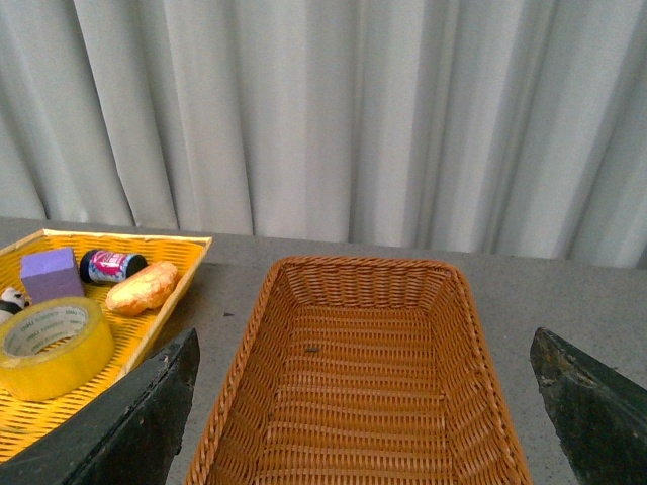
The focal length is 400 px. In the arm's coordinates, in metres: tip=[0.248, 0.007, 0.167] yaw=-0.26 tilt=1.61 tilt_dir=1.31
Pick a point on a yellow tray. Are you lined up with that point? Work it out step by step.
Yellow tray: at (25, 421)
Spot straight below the gripper: below the image
Offset right in the image ~ -0.307 m
Offset up in the image ~ 0.188 m
Image right, in the arm's axes = (cos(yaw), sin(yaw)) = (cos(-0.26), sin(-0.26)) = (0.966, -0.257)
Image up, in the arm's axes = (-sin(yaw), cos(yaw)) = (0.257, 0.966)
Move = offset right * image right + offset up * image up = -0.307 * (0.966, -0.257) + 0.188 * (0.257, 0.966) = (-0.248, 0.261) m
Target = tip + move = (0.248, 0.007) + (-0.248, 0.261) = (0.000, 0.268) m
Length of the move = sqrt((-0.248)**2 + 0.261**2) = 0.360 m
Lined up (within 0.02 m)? 0.360 >= 0.02, so no
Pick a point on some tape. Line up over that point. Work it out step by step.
Tape: at (32, 376)
Spot straight below the gripper: below the image
Offset right in the image ~ -0.301 m
Offset up in the image ~ 0.210 m
Image right, in the arm's axes = (cos(yaw), sin(yaw)) = (cos(-0.26), sin(-0.26)) = (0.966, -0.257)
Image up, in the arm's axes = (-sin(yaw), cos(yaw)) = (0.257, 0.966)
Move = offset right * image right + offset up * image up = -0.301 * (0.966, -0.257) + 0.210 * (0.257, 0.966) = (-0.237, 0.280) m
Target = tip + move = (0.248, 0.007) + (-0.237, 0.280) = (0.011, 0.287) m
Length of the move = sqrt((-0.237)**2 + 0.280**2) = 0.367 m
Lined up before moving (within 0.02 m)? 0.367 >= 0.02, so no
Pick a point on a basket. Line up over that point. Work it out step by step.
Basket: at (360, 381)
Spot straight below the gripper: below the image
Offset right in the image ~ 0.023 m
Offset up in the image ~ 0.230 m
Image right, in the arm's axes = (cos(yaw), sin(yaw)) = (cos(-0.26), sin(-0.26)) = (0.966, -0.257)
Image up, in the arm's axes = (-sin(yaw), cos(yaw)) = (0.257, 0.966)
Move = offset right * image right + offset up * image up = 0.023 * (0.966, -0.257) + 0.230 * (0.257, 0.966) = (0.081, 0.216) m
Target = tip + move = (0.248, 0.007) + (0.081, 0.216) = (0.329, 0.223) m
Length of the move = sqrt(0.081**2 + 0.216**2) = 0.231 m
Lined up before moving (within 0.02 m)? 0.231 >= 0.02, so no
